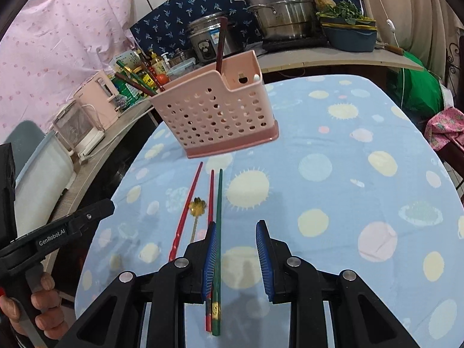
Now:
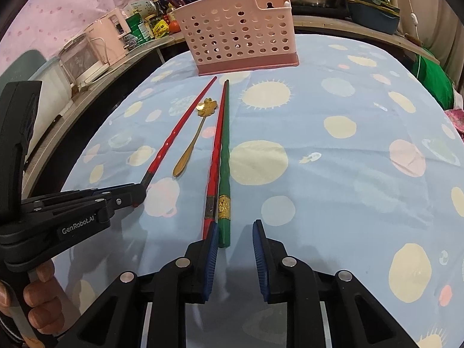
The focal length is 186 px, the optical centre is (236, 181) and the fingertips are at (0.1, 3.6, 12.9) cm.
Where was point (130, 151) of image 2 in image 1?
[140, 246]
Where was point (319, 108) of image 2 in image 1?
[295, 202]
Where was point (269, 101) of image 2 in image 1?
[250, 199]
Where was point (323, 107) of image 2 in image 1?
[299, 200]
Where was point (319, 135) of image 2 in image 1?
[293, 236]
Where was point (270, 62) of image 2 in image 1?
[250, 140]
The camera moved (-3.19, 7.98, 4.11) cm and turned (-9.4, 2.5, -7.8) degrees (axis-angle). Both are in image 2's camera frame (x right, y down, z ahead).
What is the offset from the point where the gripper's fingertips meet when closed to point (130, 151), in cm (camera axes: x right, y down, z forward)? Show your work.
In image 1: (140, 246)
Lens distortion: too large to triangulate
Estimated depth ≈ 22.0 cm
Right of the camera ≈ -14.4 cm
Down from the camera ≈ -4.1 cm
Offset = (right, down, depth) - fingertips = (-14.4, -4.1, 22.0) - (0.1, 3.6, 12.9) = (-14.5, -7.7, 9.1) cm
Between the fingers? no
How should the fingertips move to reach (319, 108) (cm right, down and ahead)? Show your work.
In image 1: (295, 202)
Lens distortion: too large to triangulate
Estimated depth ≈ 17.9 cm
Right of the camera ≈ 9.2 cm
Down from the camera ≈ -8.1 cm
Offset = (right, down, depth) - fingertips = (9.2, -8.1, 17.9) - (0.1, 3.6, 12.9) = (9.1, -11.7, 5.0) cm
Between the fingers? no
